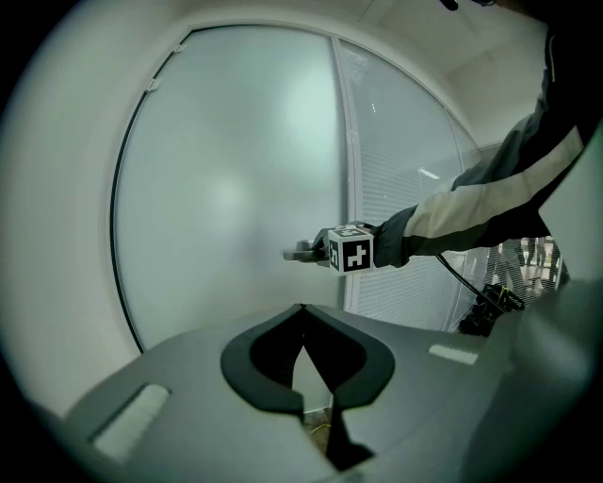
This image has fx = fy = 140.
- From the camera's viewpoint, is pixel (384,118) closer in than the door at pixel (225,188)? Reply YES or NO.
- NO
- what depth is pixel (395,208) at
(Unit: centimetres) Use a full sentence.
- The z-distance from the camera to pixel (395,208) is 51.1 cm.
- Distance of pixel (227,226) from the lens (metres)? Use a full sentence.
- Pixel (227,226) sits 0.368 m from the camera.
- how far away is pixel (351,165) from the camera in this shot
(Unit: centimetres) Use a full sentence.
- Pixel (351,165) sits 43.2 cm from the camera.
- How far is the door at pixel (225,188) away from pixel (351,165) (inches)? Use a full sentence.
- Going straight from the door at pixel (225,188) to pixel (351,165) covers 15.9 in.
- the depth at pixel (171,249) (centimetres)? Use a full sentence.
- From the viewpoint of this photo, pixel (171,249) is 32.8 cm away.
